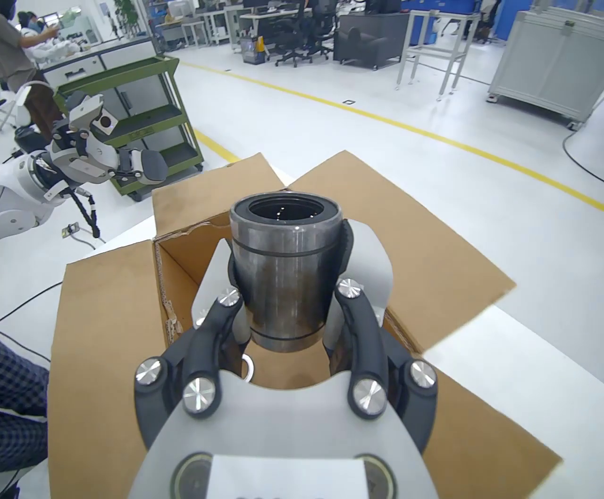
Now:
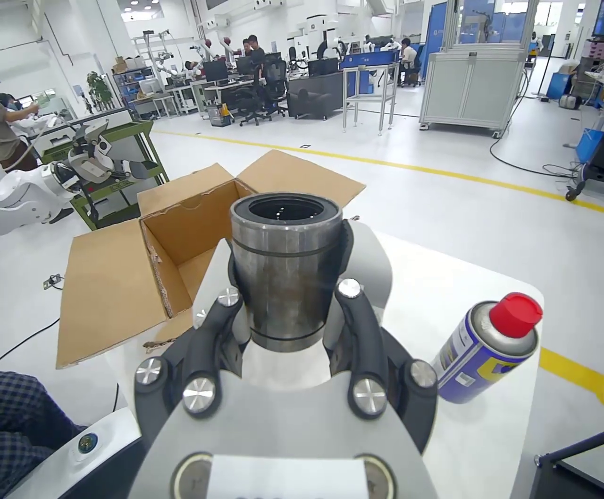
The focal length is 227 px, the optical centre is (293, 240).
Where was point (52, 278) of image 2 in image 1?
[70, 226]
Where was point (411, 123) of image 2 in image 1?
[477, 91]
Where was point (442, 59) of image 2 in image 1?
[532, 21]
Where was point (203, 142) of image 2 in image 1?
[232, 82]
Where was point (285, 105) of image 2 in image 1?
[330, 45]
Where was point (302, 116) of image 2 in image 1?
[349, 61]
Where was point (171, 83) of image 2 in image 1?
[202, 6]
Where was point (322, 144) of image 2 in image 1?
[368, 102]
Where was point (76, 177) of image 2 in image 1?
[64, 183]
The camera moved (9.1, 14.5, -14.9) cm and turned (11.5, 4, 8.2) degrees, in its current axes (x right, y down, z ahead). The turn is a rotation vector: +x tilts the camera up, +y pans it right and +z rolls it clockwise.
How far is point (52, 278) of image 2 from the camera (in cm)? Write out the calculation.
In image 1: (70, 226)
Lens distortion: too large to triangulate
Estimated depth ≈ 147.3 cm
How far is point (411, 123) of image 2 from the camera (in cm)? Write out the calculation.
In image 1: (477, 91)
Lens distortion: too large to triangulate
Estimated depth ≈ 317.4 cm
